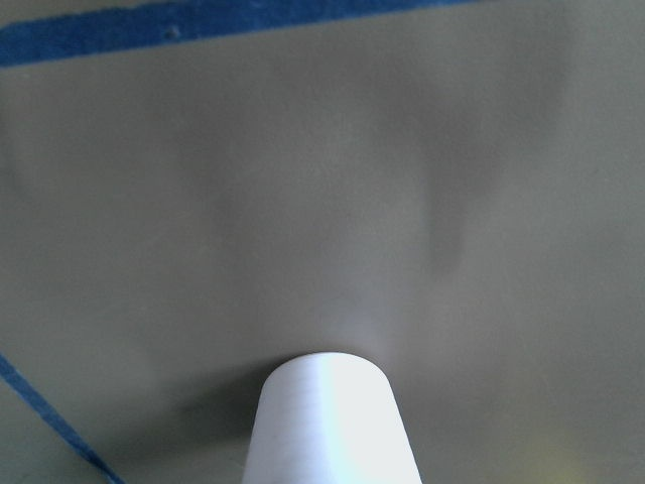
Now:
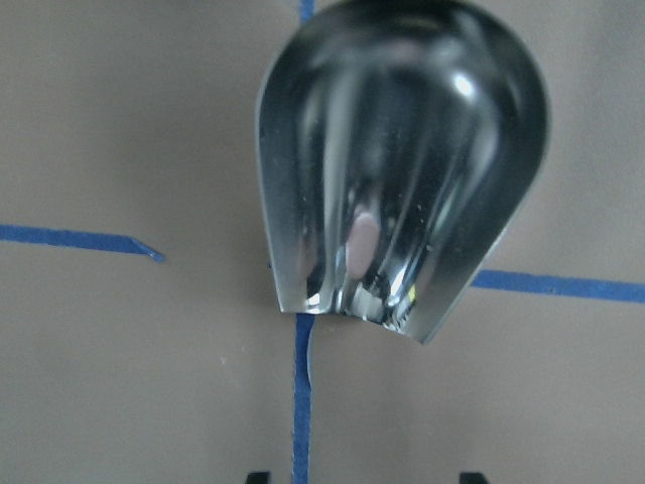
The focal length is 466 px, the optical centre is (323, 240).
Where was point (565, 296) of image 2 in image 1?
[206, 38]
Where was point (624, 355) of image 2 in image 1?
[352, 126]
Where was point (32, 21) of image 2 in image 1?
out of view
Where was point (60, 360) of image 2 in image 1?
out of view
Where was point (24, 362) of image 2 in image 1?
out of view
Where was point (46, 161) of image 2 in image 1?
out of view
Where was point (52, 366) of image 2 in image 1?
out of view
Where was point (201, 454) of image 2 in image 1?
out of view
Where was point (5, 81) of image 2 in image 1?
out of view
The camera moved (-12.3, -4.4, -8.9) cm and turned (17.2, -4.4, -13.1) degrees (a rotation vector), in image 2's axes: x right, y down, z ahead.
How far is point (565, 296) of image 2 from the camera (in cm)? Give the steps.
In image 1: (206, 38)
Lens distortion: small
With the camera's turn undone = (206, 38) rotated by (-17.2, 4.4, 13.1) degrees = (280, 175)
Shift in x = 280 − 565 = -285 px
Pixels from centre = 280 − 323 = -43 px
Depth = (focal length × move right − pixels from centre × move ahead) ÷ shift = (466 × (-12.3) − (-43) × (-8.9)) ÷ (-285) = (-5731.8 − 382.7) ÷ (-285) = -6114.5 ÷ (-285) = 21.5 cm
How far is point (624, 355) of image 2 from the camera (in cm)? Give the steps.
In image 1: (352, 126)
Lens distortion: small
With the camera's turn undone = (352, 126) rotated by (-17.2, 4.4, 13.1) degrees = (396, 280)
Shift in x = 396 − 624 = -228 px
Pixels from centre = 396 − 323 = 73 px
Depth = (focal length × move right − pixels from centre × move ahead) ÷ shift = (466 × (-12.3) − 73 × (-8.9)) ÷ (-228) = (-5731.8 − (-649.7)) ÷ (-228) = -5082.1 ÷ (-228) = 22.3 cm
